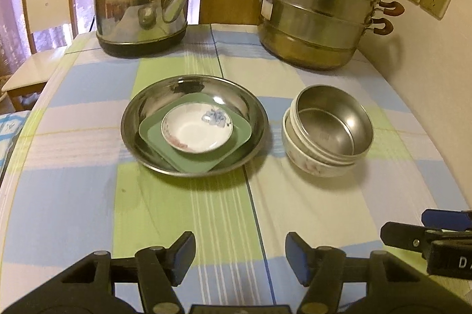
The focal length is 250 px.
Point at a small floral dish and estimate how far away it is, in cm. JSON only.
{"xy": [193, 128], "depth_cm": 37.3}
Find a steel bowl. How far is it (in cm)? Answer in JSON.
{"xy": [163, 92], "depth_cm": 38.2}
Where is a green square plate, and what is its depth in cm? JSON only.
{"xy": [187, 163], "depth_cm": 33.7}
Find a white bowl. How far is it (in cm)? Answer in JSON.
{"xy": [301, 160], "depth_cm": 31.7}
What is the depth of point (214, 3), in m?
0.58
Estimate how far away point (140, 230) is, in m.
0.28
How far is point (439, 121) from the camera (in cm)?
44.6
